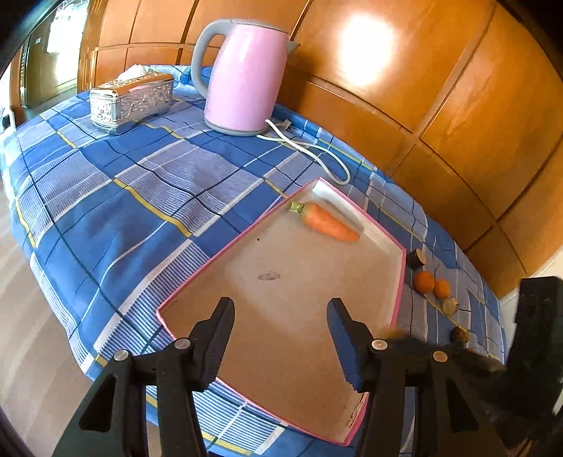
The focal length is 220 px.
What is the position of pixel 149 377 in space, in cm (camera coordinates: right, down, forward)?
(-5.0, 5.1, 6.0)

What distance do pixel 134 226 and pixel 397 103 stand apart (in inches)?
22.25

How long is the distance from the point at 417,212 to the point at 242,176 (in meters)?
0.420

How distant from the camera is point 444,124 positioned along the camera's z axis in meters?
0.344

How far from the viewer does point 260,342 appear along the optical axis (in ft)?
0.565

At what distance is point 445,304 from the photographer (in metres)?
0.307

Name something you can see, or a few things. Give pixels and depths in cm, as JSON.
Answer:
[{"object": "pink kettle", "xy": [243, 77], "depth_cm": 29.5}, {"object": "tray", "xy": [393, 309], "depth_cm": 24.1}, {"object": "carrot", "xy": [327, 222], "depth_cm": 26.1}, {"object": "silver tissue box", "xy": [131, 100], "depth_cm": 26.2}, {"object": "table", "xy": [140, 183], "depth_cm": 23.3}]

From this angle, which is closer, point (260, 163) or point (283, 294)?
point (283, 294)

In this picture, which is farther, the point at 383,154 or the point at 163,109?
the point at 383,154

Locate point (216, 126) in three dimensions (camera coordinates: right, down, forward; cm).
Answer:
(-12.3, -23.2, 36.6)

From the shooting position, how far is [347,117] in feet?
1.473

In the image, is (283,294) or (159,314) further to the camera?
(283,294)

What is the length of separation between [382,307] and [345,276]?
6.8 cm

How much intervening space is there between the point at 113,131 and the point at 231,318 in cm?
41.6

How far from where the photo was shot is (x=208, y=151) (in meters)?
0.320

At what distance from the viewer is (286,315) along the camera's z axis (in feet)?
0.646

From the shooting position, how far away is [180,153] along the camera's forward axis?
0.974 feet

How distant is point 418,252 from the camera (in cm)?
33.4
